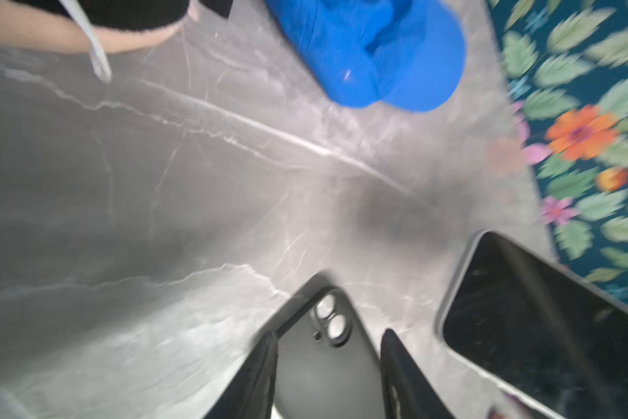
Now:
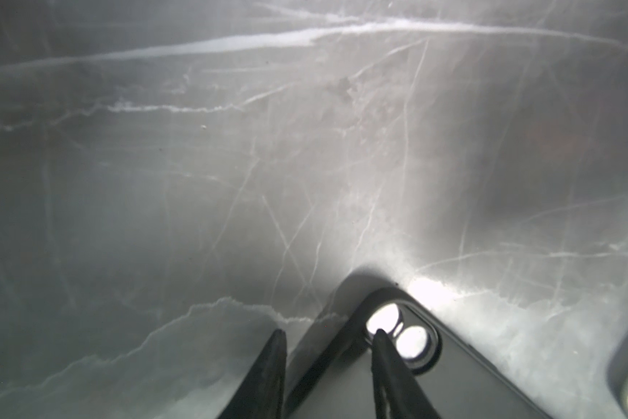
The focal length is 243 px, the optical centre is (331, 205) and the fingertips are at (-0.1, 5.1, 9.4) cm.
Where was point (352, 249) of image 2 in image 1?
[320, 260]
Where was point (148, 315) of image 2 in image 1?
[195, 260]
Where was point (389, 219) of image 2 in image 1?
[339, 250]
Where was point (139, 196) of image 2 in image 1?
[220, 188]
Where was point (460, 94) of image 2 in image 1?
[378, 204]
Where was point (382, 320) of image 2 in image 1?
[324, 307]
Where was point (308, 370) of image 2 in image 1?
[278, 329]
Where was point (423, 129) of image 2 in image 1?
[361, 213]
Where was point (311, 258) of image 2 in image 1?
[298, 258]
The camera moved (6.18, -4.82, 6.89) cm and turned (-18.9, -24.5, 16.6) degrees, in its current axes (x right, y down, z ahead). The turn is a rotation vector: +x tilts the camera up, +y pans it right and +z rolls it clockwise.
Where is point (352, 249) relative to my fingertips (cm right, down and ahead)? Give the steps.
Match in image 1: (320, 260)
Lens distortion: small
Corrected for the turn = (320, 260) rotated by (18.9, 24.5, -16.6) degrees = (433, 165)
Shift in y = 165 − 249 = -84 px
Pixels from centre = 165 − 205 = -40 px
Depth = (focal length × move down − pixels from centre × move ahead) / shift = (243 × (-4.82) − (-40) × 6.89) / (-84) = (-1171.26 − (-275.6)) / (-84) = -895.66 / (-84) = 10.7 cm
Right of the camera = (x − centre x) × depth / focal length = (352 − 331) × 10.7 / 243 = 0.9 cm
Down from the camera = (y − centre y) × depth / focal length = (249 − 205) × 10.7 / 243 = 1.9 cm
Offset = (right, down, depth) − fingertips = (0.9, 1.9, 10.7) − (-0.1, 5.1, 9.4) = (1.0, -3.2, 1.3) cm
Between the fingers? no
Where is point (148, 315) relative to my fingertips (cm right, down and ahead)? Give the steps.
Match in image 1: (195, 260)
Lens distortion: small
Corrected for the turn = (195, 260) rotated by (18.9, 24.5, -16.6) degrees = (319, 194)
Shift in x = 319 − 148 = 171 px
Pixels from centre = 319 − 331 = -12 px
Depth = (focal length × move right − pixels from centre × move ahead) / shift = (243 × 6.18 − (-12) × 6.89) / 171 = (1501.74 − (-82.68)) / 171 = 1584.42 / 171 = 9.3 cm
Right of the camera ≈ -7.0 cm
Down from the camera ≈ 3.9 cm
Offset = (right, down, depth) − fingertips = (-7.0, 3.9, 9.3) − (-0.1, 5.1, 9.4) = (-6.9, -1.2, -0.1) cm
Between the fingers? no
